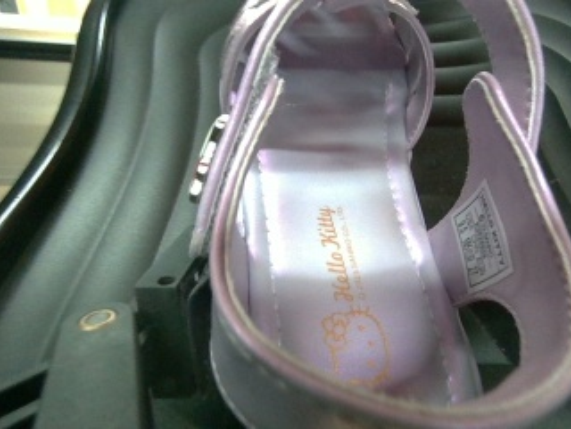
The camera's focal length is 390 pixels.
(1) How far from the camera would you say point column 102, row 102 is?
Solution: About 153 millimeters from the camera.
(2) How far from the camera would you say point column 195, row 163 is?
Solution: About 144 millimeters from the camera.
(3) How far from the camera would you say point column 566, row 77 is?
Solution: About 181 millimeters from the camera.
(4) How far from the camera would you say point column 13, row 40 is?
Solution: About 989 millimeters from the camera.
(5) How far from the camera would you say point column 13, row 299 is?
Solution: About 107 millimeters from the camera.
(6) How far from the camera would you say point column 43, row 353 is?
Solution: About 100 millimeters from the camera.
